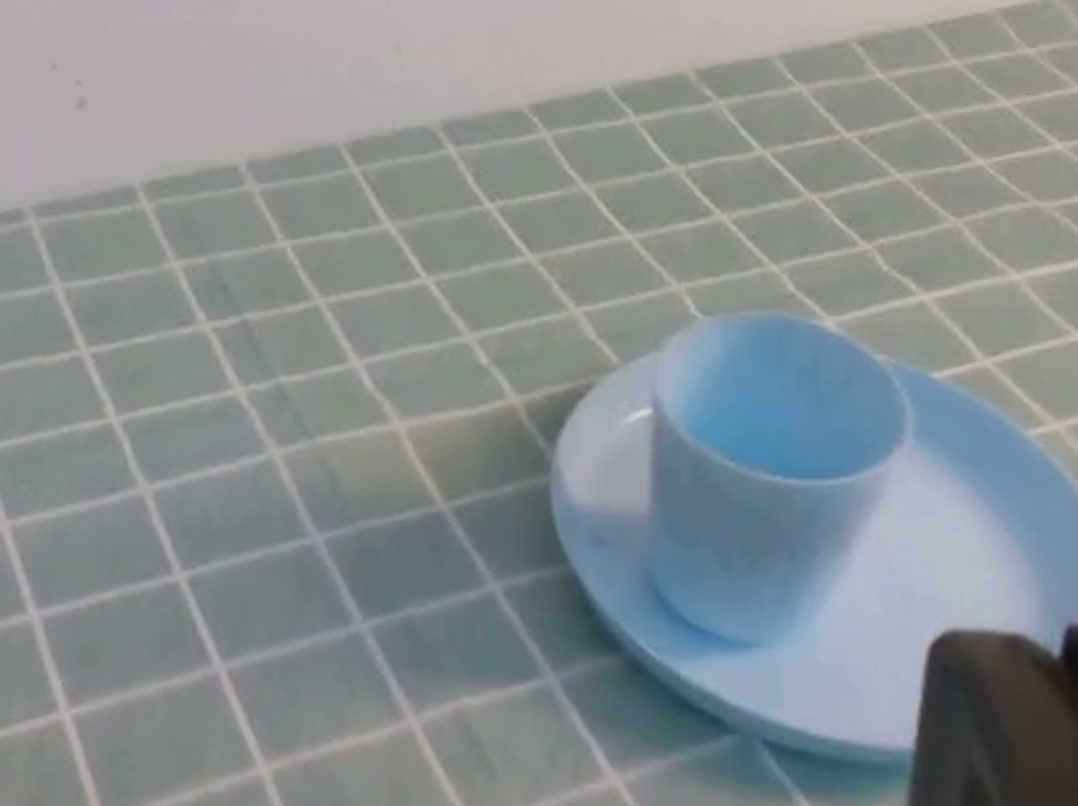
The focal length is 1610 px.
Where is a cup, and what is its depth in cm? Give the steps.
Pixel: (778, 418)
Opposite edges: (675, 608), (819, 329)
Size in the image = √((819 - 675)² + (608 - 329)²) = 314 px
Real size ≈ 9.8 cm
Distance = focal length × real size / size in the image = 1610 × 9.8 / 314 = 50.2 cm
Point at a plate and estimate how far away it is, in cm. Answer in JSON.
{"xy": [986, 538], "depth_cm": 54.1}
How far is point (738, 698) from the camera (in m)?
0.485
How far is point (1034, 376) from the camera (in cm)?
61.5
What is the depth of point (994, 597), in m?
0.522
